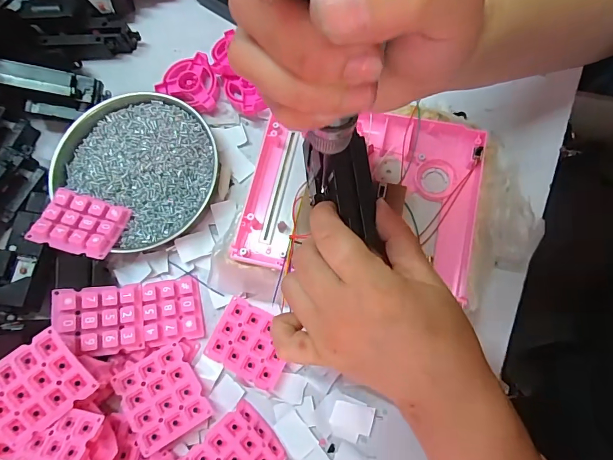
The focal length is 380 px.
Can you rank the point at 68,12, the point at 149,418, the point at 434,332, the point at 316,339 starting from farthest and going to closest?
1. the point at 68,12
2. the point at 149,418
3. the point at 316,339
4. the point at 434,332

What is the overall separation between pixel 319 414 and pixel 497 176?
21.9 cm

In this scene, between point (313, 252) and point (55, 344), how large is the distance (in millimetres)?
176

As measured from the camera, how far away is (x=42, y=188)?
315 mm

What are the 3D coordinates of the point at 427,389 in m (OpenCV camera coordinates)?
(0.065, 0.086, 0.206)

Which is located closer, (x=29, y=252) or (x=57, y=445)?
(x=57, y=445)

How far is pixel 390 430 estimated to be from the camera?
0.278m

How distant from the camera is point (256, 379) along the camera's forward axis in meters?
0.281

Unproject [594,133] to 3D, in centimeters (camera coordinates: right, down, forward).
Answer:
(64.8, -21.6, 85.8)

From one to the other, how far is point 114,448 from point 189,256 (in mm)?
137

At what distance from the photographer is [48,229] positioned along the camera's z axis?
28.4 cm

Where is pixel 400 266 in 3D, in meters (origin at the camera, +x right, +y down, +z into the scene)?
(0.057, 0.022, 0.231)

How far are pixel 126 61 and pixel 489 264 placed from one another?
1.204 ft

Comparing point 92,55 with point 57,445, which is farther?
point 92,55

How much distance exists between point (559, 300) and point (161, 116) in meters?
0.354

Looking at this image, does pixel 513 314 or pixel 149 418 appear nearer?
pixel 149 418

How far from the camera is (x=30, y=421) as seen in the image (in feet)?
0.779

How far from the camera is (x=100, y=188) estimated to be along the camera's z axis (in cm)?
31.6

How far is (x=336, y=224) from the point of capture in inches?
8.36

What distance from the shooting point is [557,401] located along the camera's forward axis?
0.993 feet

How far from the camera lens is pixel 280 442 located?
0.275 metres

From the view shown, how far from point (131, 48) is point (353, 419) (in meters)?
0.379

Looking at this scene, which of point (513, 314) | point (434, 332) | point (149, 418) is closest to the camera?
point (434, 332)
